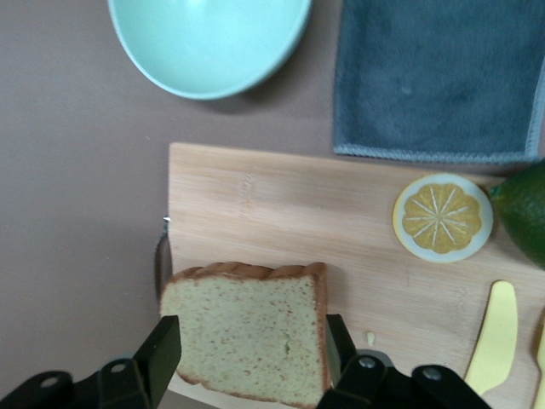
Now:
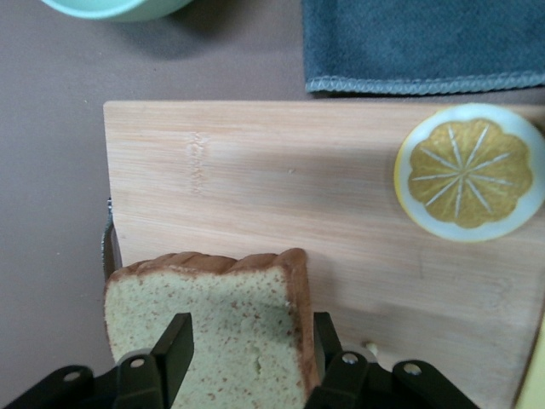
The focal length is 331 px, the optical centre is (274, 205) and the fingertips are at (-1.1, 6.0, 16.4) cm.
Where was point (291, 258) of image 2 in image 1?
[318, 269]
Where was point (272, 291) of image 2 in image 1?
[303, 293]
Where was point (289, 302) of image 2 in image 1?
[315, 301]
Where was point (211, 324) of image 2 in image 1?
[253, 317]
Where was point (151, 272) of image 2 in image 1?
[205, 276]
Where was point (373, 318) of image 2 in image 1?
[372, 313]
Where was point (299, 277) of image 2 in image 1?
[323, 283]
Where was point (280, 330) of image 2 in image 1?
[307, 321]
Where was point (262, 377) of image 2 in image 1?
[290, 356]
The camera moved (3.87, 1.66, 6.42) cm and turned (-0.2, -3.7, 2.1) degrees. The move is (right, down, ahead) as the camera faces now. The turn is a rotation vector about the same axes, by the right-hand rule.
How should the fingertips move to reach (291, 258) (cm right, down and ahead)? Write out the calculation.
Same point in image 1: (318, 269)
Lens distortion: small
Without the rotation = (318, 269) rotated by (0.2, 3.7, -2.1) degrees = (342, 266)
Parallax in x = 342 - 291 = 51 px
Pixels from centre = 342 - 274 = 68 px
Depth = (focal length * move right - pixels from centre * move ahead) / parallax = (331 * 3.87 - 68 * 6.42) / 51 = (1280.97 - 436.56) / 51 = 844.41 / 51 = 16.6 cm
Right of the camera = (x - centre x) * depth / focal length = (291 - 274) * 16.6 / 331 = 0.9 cm
Down from the camera = (y - centre y) * depth / focal length = (258 - 205) * 16.6 / 331 = 2.7 cm
From the fingertips = (right, down, depth) - fingertips = (0.9, 2.7, 16.6) - (-1.1, 6.0, 16.4) = (2.0, -3.3, 0.2) cm
If I closed now, would that point be between the fingertips? no
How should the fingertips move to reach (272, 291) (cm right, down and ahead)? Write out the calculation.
Same point in image 1: (303, 293)
Lens distortion: small
Without the rotation = (303, 293) rotated by (0.2, 3.7, -2.1) degrees = (328, 291)
Parallax in x = 328 - 272 = 56 px
Pixels from centre = 328 - 274 = 54 px
Depth = (focal length * move right - pixels from centre * move ahead) / parallax = (331 * 3.87 - 54 * 6.42) / 56 = (1280.97 - 346.68) / 56 = 934.29 / 56 = 16.7 cm
Right of the camera = (x - centre x) * depth / focal length = (272 - 274) * 16.7 / 331 = -0.1 cm
Down from the camera = (y - centre y) * depth / focal length = (291 - 205) * 16.7 / 331 = 4.3 cm
From the fingertips = (right, down, depth) - fingertips = (-0.1, 4.3, 16.7) - (-1.1, 6.0, 16.4) = (1.0, -1.7, 0.3) cm
If I closed now, would that point be between the fingertips? maybe
